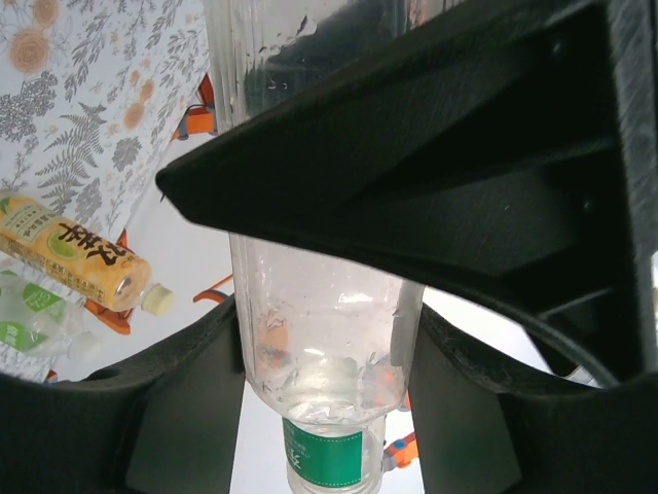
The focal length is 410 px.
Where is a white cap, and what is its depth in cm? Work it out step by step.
Pixel: (158, 298)
Edge pixels: (150, 312), (166, 288)
Span in the image = √((166 - 150)² + (312 - 288)²) = 29 px
Actual span ≈ 2.9 cm
Depth = focal length · actual span / span in the image = 410 · 2.9 / 29 = 41.0 cm
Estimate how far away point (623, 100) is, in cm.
6.5
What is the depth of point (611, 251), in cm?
8.2
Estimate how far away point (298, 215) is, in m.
0.08
